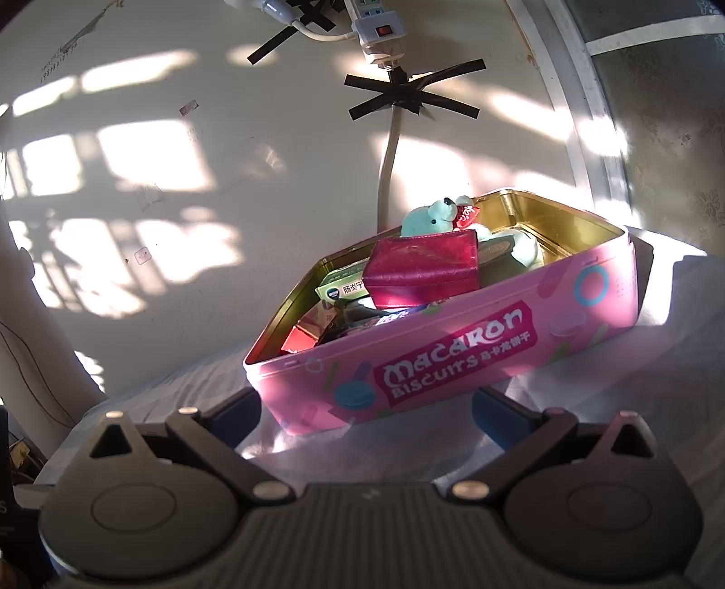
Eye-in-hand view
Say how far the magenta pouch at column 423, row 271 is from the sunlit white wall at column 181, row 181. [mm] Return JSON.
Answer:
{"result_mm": 426}
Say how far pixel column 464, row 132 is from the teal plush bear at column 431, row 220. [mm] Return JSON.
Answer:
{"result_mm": 183}
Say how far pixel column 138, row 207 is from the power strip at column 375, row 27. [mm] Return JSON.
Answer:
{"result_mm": 464}
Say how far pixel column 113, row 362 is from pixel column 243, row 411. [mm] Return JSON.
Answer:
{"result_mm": 681}
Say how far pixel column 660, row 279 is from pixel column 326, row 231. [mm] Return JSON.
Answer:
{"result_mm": 445}
